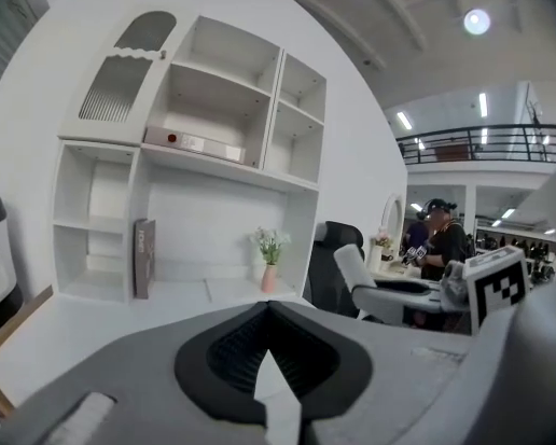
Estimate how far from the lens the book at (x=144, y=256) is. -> 0.444 meters
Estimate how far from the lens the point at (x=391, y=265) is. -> 1.553 meters
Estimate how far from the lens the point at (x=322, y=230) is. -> 1.088 meters
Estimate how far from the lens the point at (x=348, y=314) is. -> 1.008 meters
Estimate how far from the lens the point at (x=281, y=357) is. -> 0.087 meters
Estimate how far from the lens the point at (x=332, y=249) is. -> 1.057 meters
